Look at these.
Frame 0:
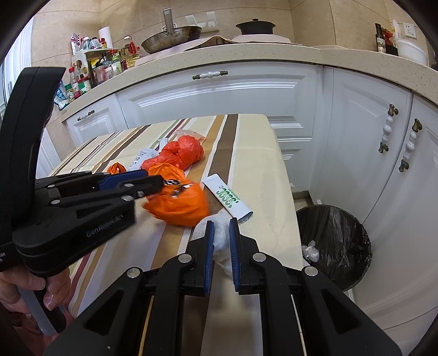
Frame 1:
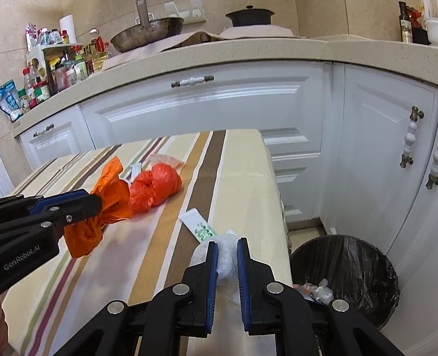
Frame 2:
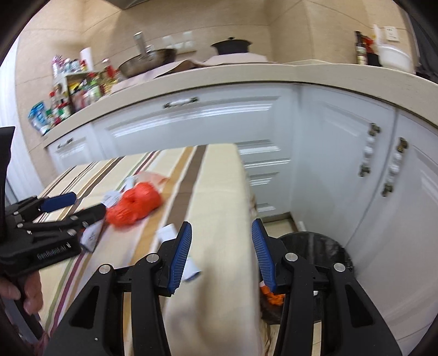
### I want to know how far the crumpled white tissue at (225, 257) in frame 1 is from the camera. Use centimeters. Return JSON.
{"value_cm": 11.0}

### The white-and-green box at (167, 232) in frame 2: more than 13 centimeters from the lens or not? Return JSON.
{"value": true}

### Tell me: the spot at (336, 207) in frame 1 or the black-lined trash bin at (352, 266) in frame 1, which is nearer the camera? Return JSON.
{"value": "black-lined trash bin at (352, 266) in frame 1"}

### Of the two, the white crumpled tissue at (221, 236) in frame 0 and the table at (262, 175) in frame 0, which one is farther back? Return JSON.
{"value": "table"}

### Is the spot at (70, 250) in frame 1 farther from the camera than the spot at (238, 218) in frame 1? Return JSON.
{"value": false}

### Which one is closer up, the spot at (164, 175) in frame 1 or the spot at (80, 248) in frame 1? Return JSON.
{"value": "spot at (80, 248) in frame 1"}

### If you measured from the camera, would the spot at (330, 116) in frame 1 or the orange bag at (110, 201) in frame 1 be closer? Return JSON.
{"value": "orange bag at (110, 201) in frame 1"}

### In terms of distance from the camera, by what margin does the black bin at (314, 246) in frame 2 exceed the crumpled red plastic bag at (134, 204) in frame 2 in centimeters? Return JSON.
{"value_cm": 18.9}

